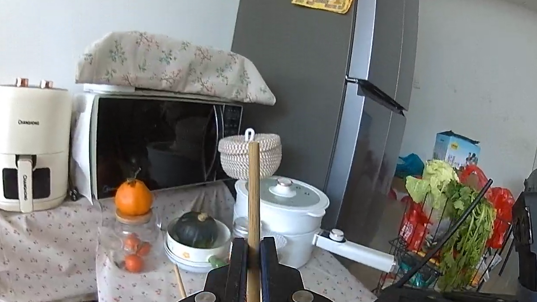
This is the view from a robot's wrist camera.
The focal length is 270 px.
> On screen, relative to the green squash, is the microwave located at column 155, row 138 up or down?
up
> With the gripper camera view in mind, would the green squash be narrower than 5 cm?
no
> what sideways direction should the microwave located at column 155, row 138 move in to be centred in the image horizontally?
right
